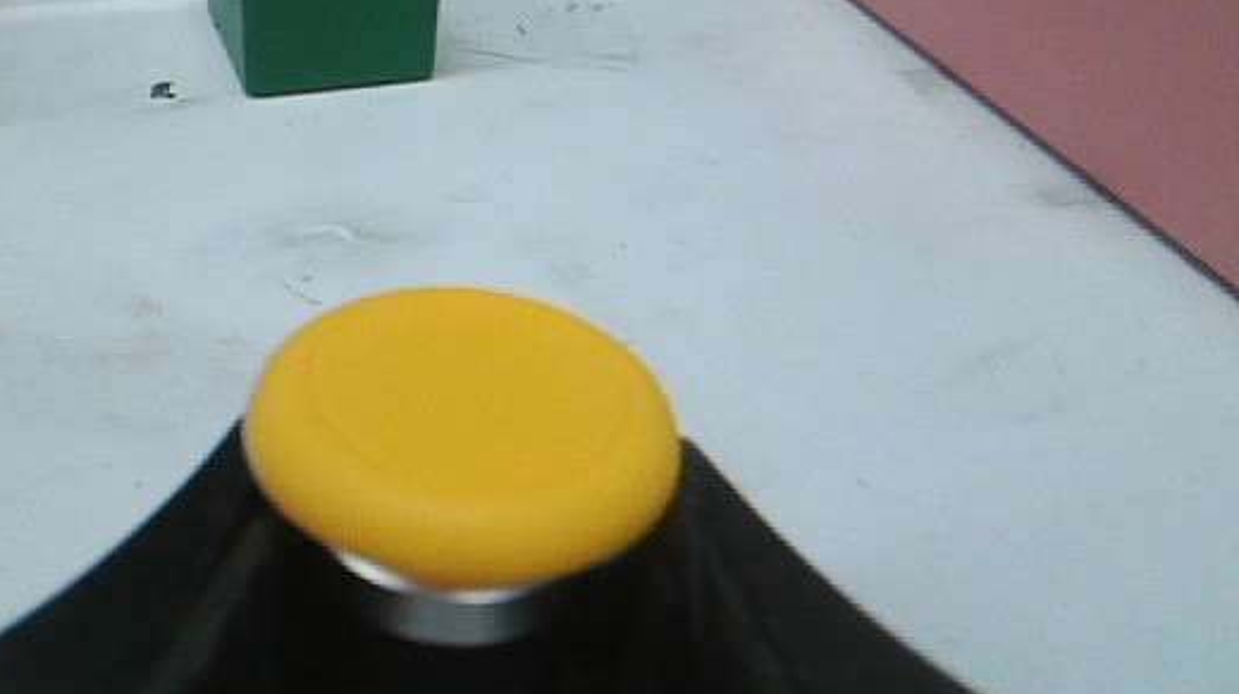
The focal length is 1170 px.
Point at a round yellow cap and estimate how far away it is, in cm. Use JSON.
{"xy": [459, 430], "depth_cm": 10.2}
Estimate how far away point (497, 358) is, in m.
0.111
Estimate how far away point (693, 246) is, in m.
0.257
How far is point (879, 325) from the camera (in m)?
0.242
